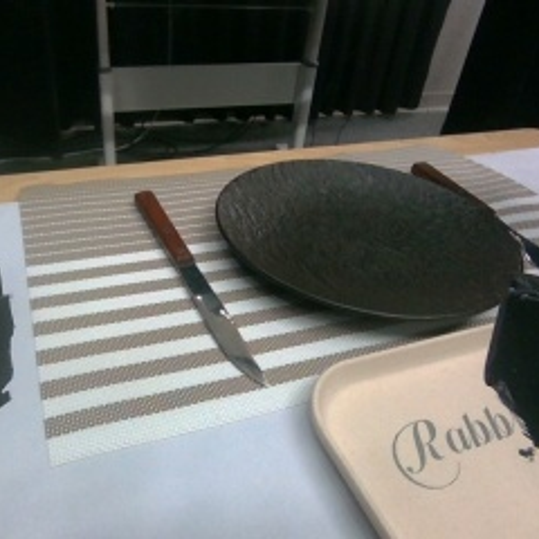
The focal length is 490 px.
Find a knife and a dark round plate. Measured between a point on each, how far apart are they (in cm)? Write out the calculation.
Knife: pixel (216, 320), depth ≈ 28.5 cm
Dark round plate: pixel (349, 230), depth ≈ 36.4 cm
Gap across the image ≈ 11.8 cm
Depth gap = 36.4 − 28.5 = 7.9 cm
Straight-line distance = √(gap across the image² + depth gap²) = √(11.8² + 7.9²) = 14.2 cm
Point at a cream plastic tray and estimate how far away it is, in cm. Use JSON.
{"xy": [448, 474], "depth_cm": 21.0}
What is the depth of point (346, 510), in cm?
19.9
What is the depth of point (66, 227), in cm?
36.3
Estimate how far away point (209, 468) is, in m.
0.210
